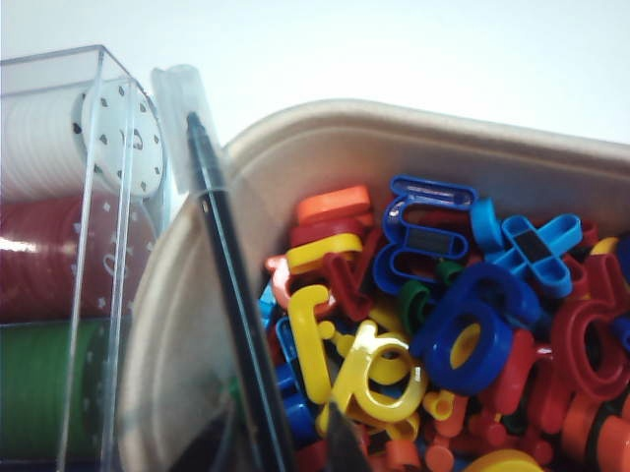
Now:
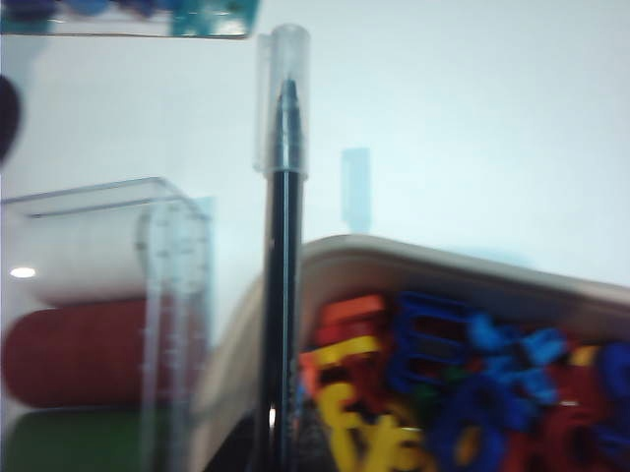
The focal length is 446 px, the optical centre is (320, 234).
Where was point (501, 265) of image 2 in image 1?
[519, 130]
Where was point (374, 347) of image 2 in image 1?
[357, 246]
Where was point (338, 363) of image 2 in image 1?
[313, 265]
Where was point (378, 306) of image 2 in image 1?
[365, 199]
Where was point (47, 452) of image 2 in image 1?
out of view
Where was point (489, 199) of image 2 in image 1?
[492, 92]
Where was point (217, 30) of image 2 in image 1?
out of view
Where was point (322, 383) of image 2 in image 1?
[293, 289]
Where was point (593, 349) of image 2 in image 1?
[617, 238]
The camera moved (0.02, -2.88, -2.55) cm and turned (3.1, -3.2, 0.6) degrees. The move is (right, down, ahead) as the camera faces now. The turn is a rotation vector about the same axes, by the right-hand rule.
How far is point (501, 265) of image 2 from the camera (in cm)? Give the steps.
Match in image 1: (519, 130)
Lens distortion: small
Without the rotation = (519, 130) rotated by (-3.1, 3.2, -0.6) degrees = (546, 150)
Parallax in y = 150 − 265 = -115 px
Pixels from centre = 150 − 234 = -84 px
Depth = (focal length × move down − pixels from centre × move ahead) / parallax = (446 × (-2.88) − (-84) × (-2.55)) / (-115) = (-1284.48 − 214.2) / (-115) = -1498.68 / (-115) = 13.0 cm
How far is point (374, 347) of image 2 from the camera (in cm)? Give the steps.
Match in image 1: (357, 246)
Lens distortion: small
Without the rotation = (357, 246) rotated by (-3.1, 3.2, -0.6) degrees = (383, 270)
Parallax in y = 270 − 347 = -77 px
Pixels from centre = 270 − 234 = 36 px
Depth = (focal length × move down − pixels from centre × move ahead) / parallax = (446 × (-2.88) − 36 × (-2.55)) / (-77) = (-1284.48 − (-91.8)) / (-77) = -1192.68 / (-77) = 15.5 cm
